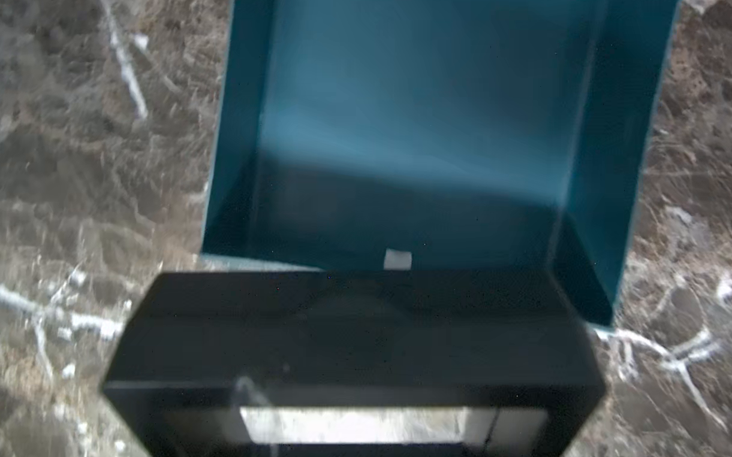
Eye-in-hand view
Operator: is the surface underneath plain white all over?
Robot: No, brownish with white veins
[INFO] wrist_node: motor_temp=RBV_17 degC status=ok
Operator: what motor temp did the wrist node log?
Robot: The wrist node logged a motor temp of RBV_17 degC.
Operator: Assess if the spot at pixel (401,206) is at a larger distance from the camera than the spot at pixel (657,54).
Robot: Yes
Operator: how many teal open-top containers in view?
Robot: Just one
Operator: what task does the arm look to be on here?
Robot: It seems to be working at an open teal box on a marble-look surface, but the exact step isn't clear.
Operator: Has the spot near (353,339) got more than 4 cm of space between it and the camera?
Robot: Yes
